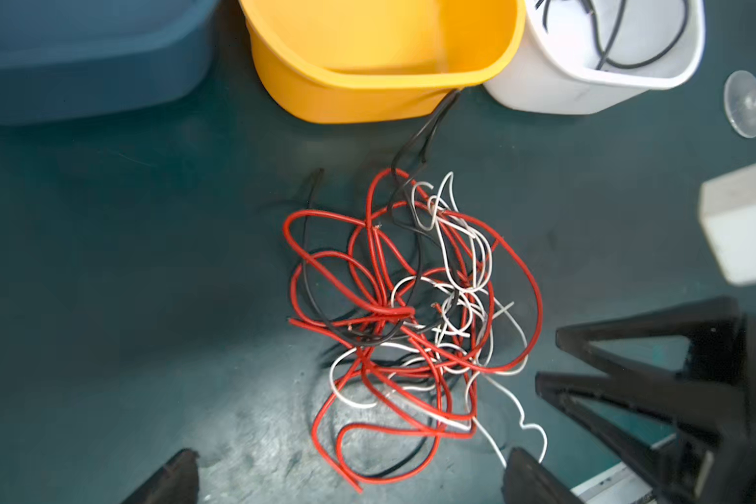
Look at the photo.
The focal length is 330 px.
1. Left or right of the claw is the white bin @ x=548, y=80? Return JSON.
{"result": "right"}
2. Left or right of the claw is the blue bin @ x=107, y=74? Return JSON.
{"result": "left"}
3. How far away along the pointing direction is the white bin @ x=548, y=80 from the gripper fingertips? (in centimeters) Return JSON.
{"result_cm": 18.3}
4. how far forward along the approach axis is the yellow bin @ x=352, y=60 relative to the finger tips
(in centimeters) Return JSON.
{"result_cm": 20.5}
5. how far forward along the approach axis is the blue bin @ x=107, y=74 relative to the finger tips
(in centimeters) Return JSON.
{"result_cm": 10.3}
